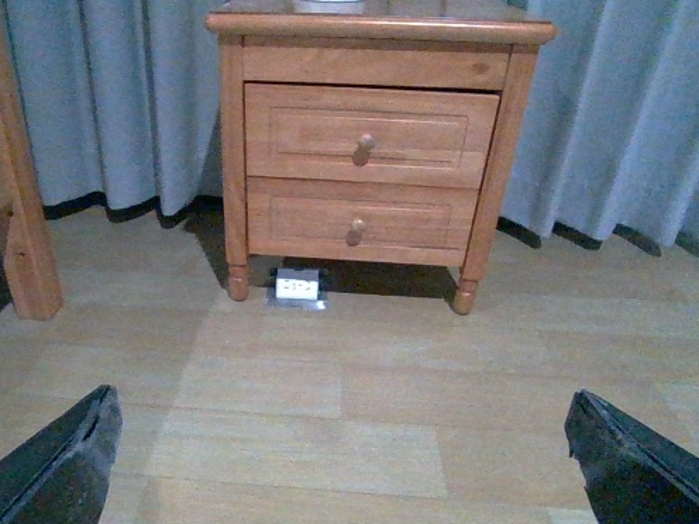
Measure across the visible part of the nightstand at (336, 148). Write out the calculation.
Physical size ≈ 43.1 cm
Edge pixels: (222, 141), (512, 159)
Size in pixels = √((512 − 222)² + (159 − 141)²) = 291 px
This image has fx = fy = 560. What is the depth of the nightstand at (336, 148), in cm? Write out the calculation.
Distance = focal length × physical size ÷ size in pixels = 560 × 43.1 ÷ 291 = 82.9 cm
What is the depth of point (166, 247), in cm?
121.8
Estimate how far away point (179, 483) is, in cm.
70.2
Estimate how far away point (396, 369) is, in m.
0.903
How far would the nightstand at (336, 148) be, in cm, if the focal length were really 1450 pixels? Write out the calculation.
Distance = focal length × physical size ÷ size in pixels = 1450 × 43.1 ÷ 291 = 214.8 cm
